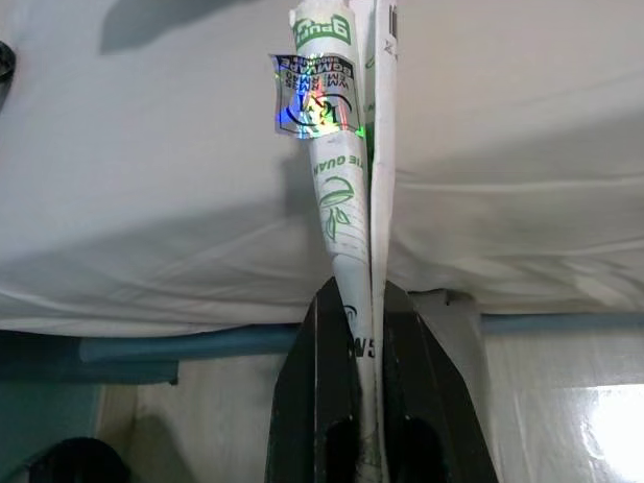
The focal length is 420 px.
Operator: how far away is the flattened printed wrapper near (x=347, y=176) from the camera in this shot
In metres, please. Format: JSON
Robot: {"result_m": 0.084}
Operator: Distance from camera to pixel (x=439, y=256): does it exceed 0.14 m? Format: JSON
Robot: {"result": true}
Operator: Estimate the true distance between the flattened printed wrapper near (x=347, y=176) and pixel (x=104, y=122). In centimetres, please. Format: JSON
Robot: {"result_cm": 19.6}
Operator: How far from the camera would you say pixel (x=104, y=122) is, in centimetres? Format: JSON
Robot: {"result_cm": 22.8}
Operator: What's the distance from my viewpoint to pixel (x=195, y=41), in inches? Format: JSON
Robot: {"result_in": 8.4}
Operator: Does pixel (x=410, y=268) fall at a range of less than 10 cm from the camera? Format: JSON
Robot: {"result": false}
